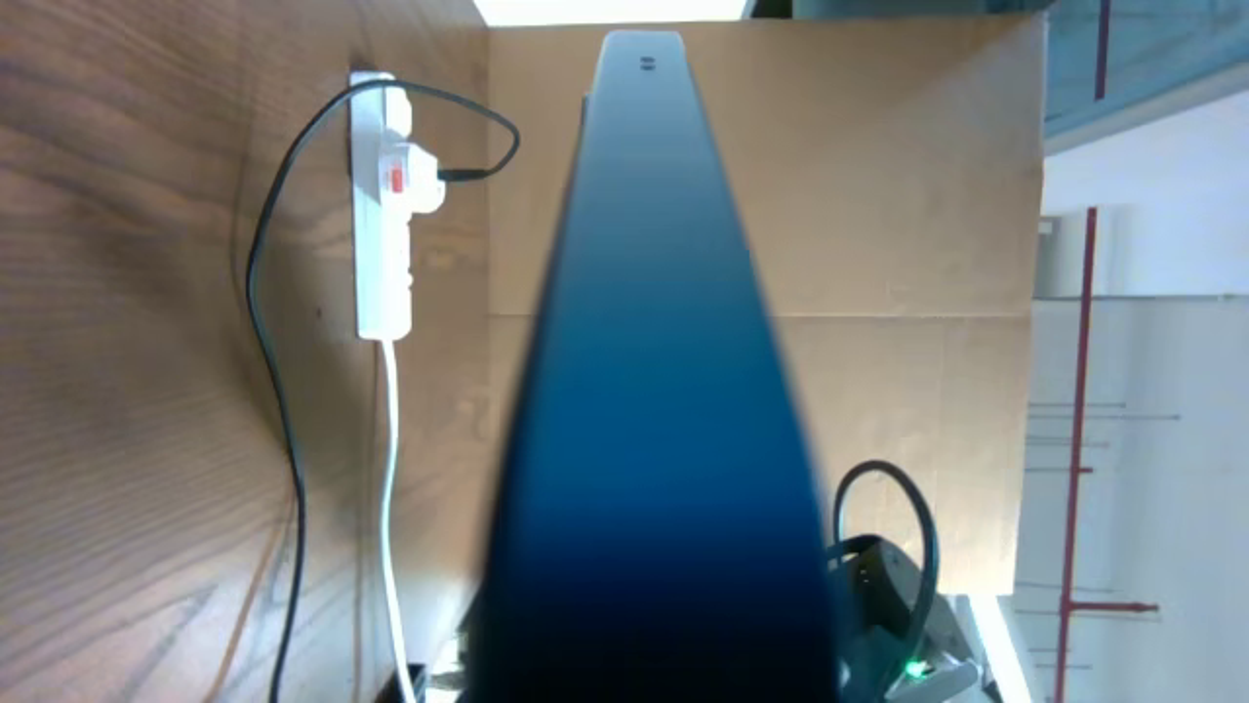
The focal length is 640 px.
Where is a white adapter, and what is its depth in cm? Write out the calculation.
Location: (397, 186)
Endpoints: (394, 88), (403, 336)
Apparent size = √((403 − 394)² + (336 − 88)²) = 248 px
Real size ≈ 20.0 cm
Distance = focal length × real size / apparent size = 640 × 20.0 / 248 = 51.6 cm
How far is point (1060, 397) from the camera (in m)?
3.030
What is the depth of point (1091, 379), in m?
3.015
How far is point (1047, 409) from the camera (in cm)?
304.1
